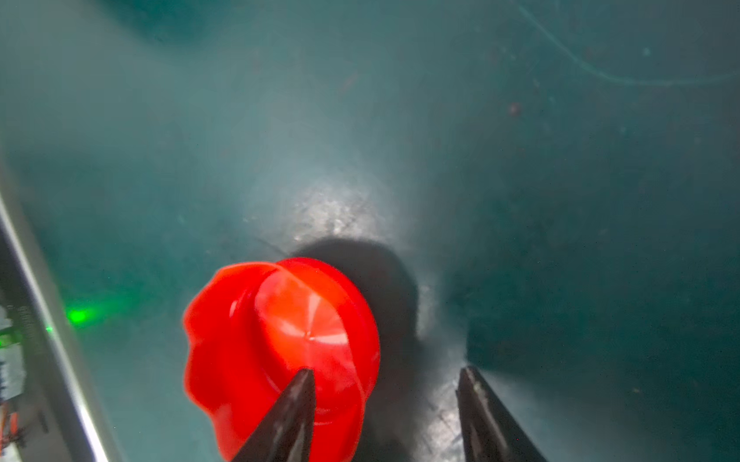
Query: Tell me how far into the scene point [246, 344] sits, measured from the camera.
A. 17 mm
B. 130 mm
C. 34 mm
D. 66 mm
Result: B.
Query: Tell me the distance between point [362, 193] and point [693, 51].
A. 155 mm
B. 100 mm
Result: B.
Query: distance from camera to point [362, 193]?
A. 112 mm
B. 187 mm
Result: A.
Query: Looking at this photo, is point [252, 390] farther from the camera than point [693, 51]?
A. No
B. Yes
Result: B.
